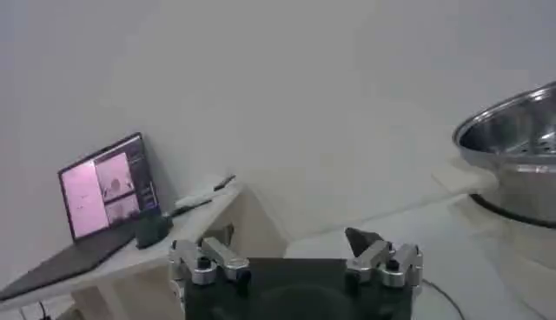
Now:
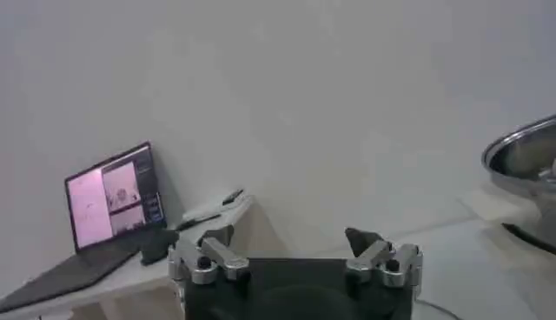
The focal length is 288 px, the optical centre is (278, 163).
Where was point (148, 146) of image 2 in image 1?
[139, 136]
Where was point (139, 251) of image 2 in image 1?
[134, 238]
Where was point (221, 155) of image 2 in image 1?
[211, 142]
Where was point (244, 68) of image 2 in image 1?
[230, 55]
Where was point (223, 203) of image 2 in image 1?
[214, 189]
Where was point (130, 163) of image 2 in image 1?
[122, 154]
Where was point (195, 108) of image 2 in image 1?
[184, 96]
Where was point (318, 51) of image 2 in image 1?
[302, 37]
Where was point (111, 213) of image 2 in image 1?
[106, 203]
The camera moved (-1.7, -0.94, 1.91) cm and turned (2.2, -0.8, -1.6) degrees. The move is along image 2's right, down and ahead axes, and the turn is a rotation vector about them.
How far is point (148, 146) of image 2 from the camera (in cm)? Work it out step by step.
Same point in image 1: (139, 136)
Lens distortion: small
Without the rotation = (139, 136) rotated by (-2.2, 0.8, 1.6) degrees = (145, 143)
Parallax in x = 145 − 148 = -3 px, too small to triangulate
Estimated depth ≈ 81.1 cm
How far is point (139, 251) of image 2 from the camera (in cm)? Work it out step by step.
Same point in image 1: (134, 238)
Lens distortion: small
Without the rotation = (134, 238) rotated by (-2.2, 0.8, 1.6) degrees = (135, 245)
Parallax in y = 245 − 251 = -6 px, too small to triangulate
Estimated depth ≈ 65.5 cm
